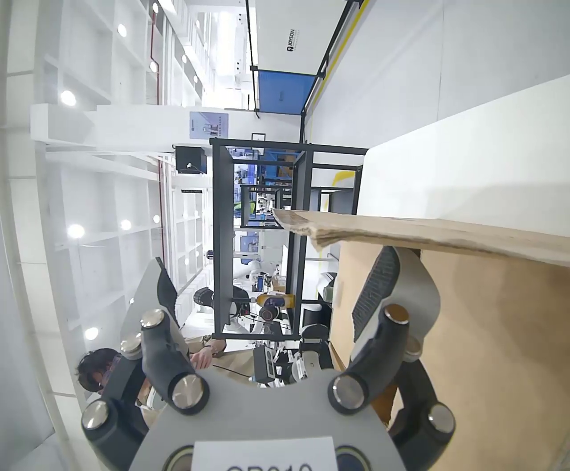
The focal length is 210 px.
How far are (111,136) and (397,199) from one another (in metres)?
4.560

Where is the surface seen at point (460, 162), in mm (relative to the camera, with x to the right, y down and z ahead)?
(270, -106, 300)

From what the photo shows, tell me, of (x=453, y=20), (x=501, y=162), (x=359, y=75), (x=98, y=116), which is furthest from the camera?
(x=98, y=116)

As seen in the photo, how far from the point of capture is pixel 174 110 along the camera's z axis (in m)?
3.516

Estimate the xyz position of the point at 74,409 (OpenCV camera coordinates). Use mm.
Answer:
(-3171, 2721, 3105)

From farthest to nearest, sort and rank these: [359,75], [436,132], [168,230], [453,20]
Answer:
[168,230] → [359,75] → [453,20] → [436,132]

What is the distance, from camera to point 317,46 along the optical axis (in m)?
2.412

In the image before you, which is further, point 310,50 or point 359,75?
point 310,50

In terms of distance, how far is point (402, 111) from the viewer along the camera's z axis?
1304 mm

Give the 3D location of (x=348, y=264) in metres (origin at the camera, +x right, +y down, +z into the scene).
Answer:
(0.108, 0.047, 0.329)

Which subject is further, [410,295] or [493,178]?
[493,178]

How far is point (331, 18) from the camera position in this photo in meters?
2.028

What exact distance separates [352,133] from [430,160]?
189.8 cm

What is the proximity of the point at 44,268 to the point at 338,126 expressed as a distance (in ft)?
14.256

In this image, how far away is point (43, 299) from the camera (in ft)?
9.653

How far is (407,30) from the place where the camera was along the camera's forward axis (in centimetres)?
122.3

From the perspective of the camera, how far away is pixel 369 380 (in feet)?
0.198

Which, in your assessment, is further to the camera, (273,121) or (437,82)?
(273,121)

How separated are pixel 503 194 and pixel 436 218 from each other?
4.47 inches

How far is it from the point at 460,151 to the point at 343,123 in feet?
7.324

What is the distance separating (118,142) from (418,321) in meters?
4.667

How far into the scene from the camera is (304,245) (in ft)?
2.694

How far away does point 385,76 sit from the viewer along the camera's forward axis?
1.481 meters
